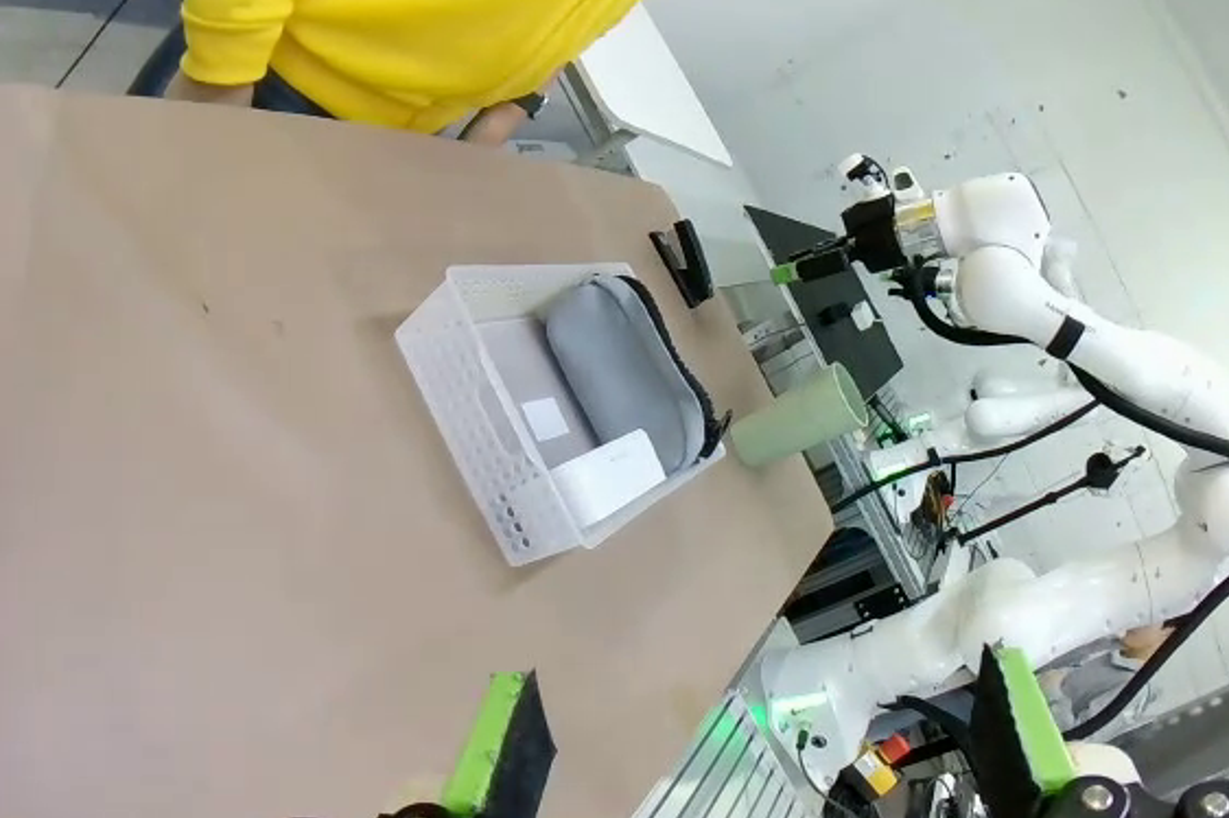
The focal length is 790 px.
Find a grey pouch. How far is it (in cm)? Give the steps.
Location: (628, 381)
Edges: (575, 289), (687, 467)
Size in the image = √((687 - 575)² + (467 - 289)²) = 210 px
Real size ≈ 18.6 cm
Depth = focal length · real size / size in the image = 790 · 18.6 / 210 = 70.0 cm
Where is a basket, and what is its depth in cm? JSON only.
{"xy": [473, 344], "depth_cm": 50.9}
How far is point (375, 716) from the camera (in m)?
0.401
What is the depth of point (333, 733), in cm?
37.4
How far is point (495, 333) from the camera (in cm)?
65.7
